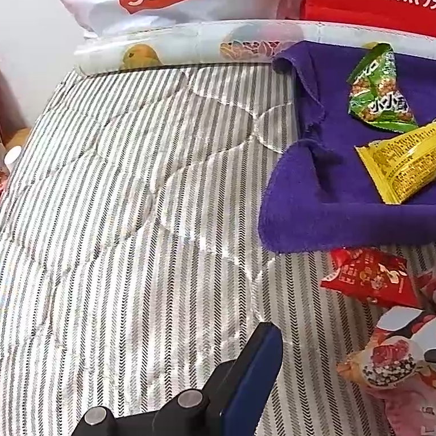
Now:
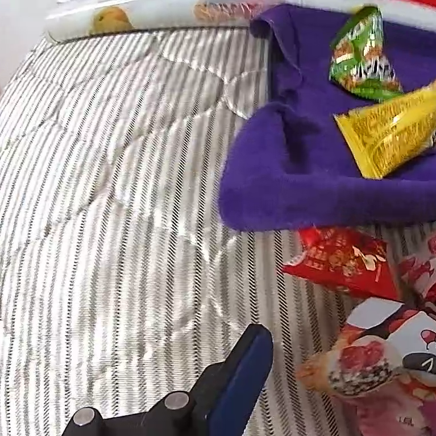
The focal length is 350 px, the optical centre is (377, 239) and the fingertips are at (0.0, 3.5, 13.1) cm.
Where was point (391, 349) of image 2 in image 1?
[414, 346]
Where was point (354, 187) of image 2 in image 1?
[377, 212]
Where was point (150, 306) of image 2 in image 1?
[200, 319]
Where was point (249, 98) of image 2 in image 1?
[278, 132]
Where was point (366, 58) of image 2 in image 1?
[381, 93]
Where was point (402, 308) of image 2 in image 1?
[422, 314]
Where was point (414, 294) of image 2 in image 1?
[432, 303]
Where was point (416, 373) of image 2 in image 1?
[435, 366]
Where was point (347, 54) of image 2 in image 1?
[364, 89]
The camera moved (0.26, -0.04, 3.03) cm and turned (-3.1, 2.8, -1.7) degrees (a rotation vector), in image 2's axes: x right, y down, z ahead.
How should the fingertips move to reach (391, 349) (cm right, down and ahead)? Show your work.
In image 1: (414, 346)
Lens distortion: small
Corrected for the turn = (414, 346) rotated by (3.1, -2.8, 1.7) degrees = (394, 326)
Disparity in y = 326 − 349 = -23 px
Pixels from centre = 326 − 239 = 87 px
Depth = (focal length × move down − pixels from centre × move ahead) / disparity = (350 × (-0.04) − 87 × 3.03) / (-23) = (-14 − 263.61) / (-23) = -277.61 / (-23) = 12.1 cm
Right of the camera = (x − centre x) × depth / focal length = (391 − 377) × 12.1 / 350 = 0.5 cm
Down from the camera = (y − centre y) × depth / focal length = (349 − 239) × 12.1 / 350 = 3.8 cm
From the fingertips = (right, down, depth) − fingertips = (0.5, 3.8, 12.1) − (0.0, 3.5, 13.1) = (0.5, 0.3, -1.0) cm
Between the fingers? yes
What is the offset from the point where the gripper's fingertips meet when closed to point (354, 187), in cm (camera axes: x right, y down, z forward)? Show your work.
In image 1: (377, 212)
Lens distortion: small
Corrected for the turn = (377, 212) rotated by (3.1, -2.8, 1.7) degrees = (361, 193)
Disparity in x = 361 − 354 = 7 px, too small to triangulate
Estimated depth ≈ 18.4 cm
Right of the camera = (x − centre x) × depth / focal length = (354 − 377) × 18.4 / 350 = -1.2 cm
Down from the camera = (y − centre y) × depth / focal length = (187 − 239) × 18.4 / 350 = -2.7 cm
From the fingertips = (right, down, depth) − fingertips = (-1.2, -2.7, 18.4) − (0.0, 3.5, 13.1) = (-1.2, -6.2, 5.3) cm
Between the fingers? no
